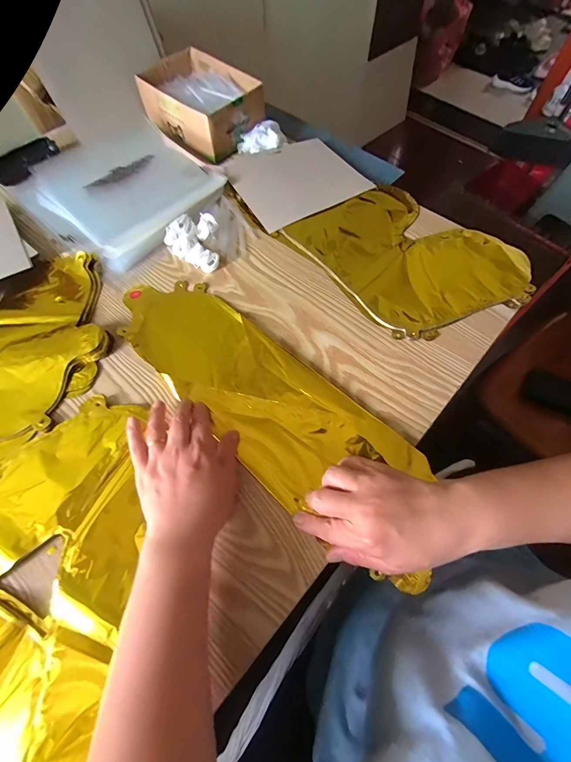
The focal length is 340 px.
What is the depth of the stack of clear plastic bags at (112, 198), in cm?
52.3
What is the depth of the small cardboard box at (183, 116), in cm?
57.5
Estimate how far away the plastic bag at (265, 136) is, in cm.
57.0
